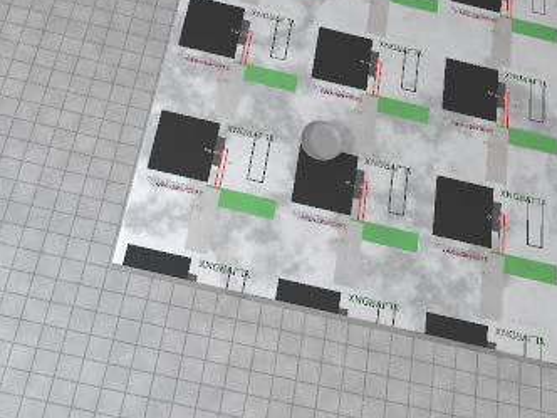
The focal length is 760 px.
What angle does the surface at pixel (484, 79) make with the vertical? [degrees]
approximately 90°

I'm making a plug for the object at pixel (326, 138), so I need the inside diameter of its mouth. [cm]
approximately 6.2 centimeters

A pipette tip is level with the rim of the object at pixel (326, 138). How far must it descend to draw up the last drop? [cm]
approximately 0.8 centimeters

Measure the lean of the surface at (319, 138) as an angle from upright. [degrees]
approximately 90°

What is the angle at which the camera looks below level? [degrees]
approximately 66°

